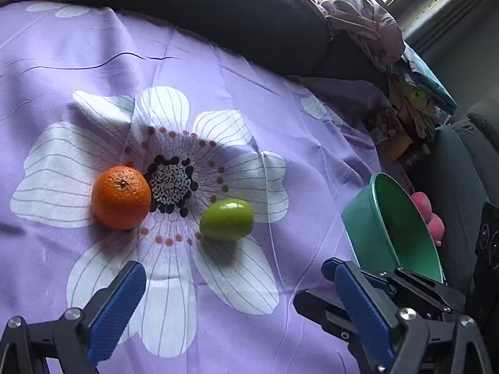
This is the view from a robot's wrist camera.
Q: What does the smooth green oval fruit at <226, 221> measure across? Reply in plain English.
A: Around 40mm across.
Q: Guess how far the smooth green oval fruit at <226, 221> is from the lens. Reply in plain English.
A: The depth is 173mm.
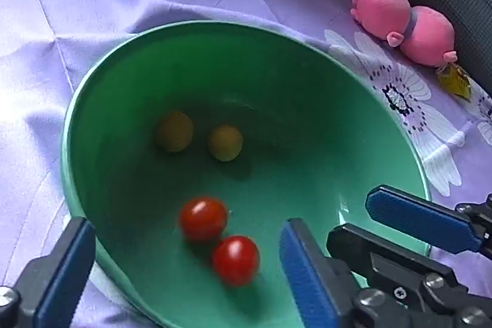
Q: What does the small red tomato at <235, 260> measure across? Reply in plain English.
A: Around 27mm across.
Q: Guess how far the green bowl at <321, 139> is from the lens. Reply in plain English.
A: The depth is 256mm.
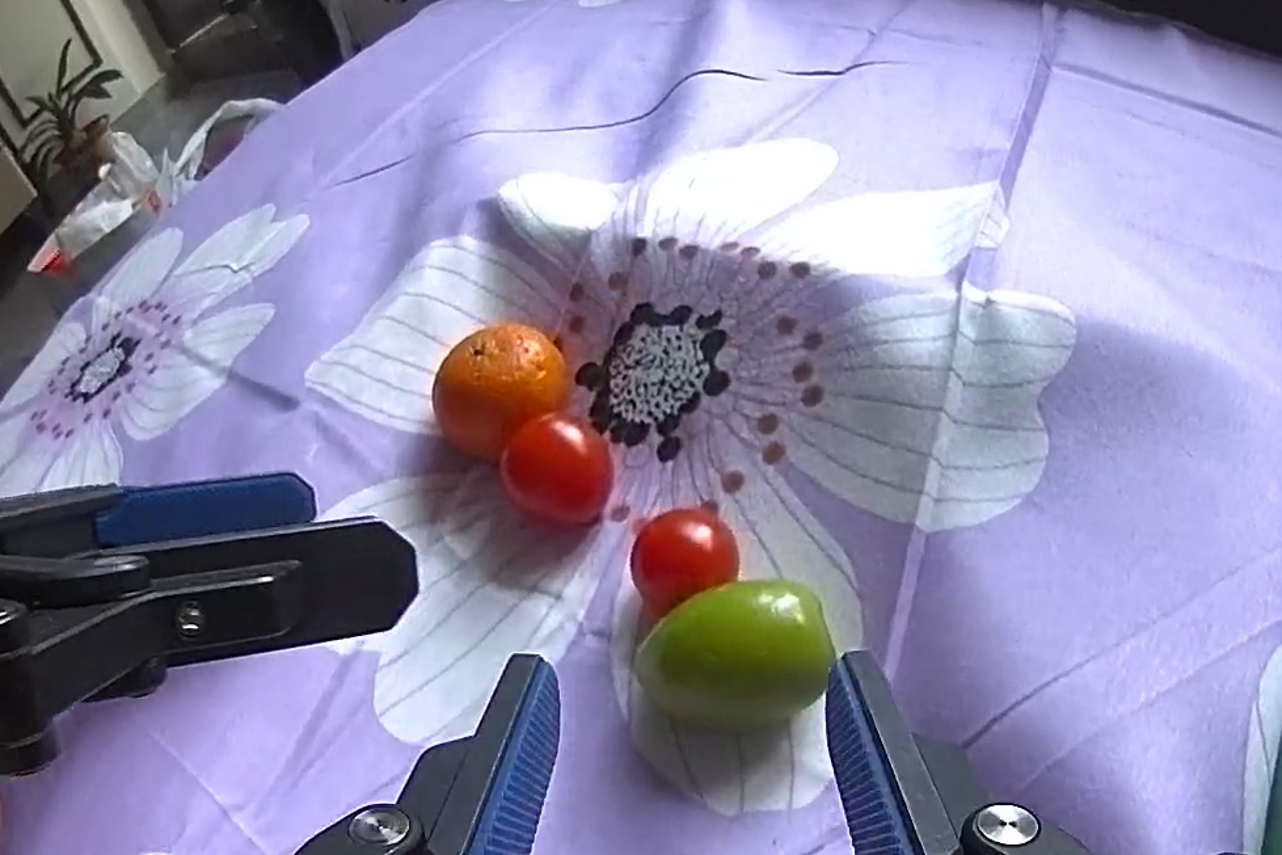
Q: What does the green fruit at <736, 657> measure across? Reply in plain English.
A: Around 44mm across.
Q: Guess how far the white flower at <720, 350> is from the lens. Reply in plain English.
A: The depth is 235mm.
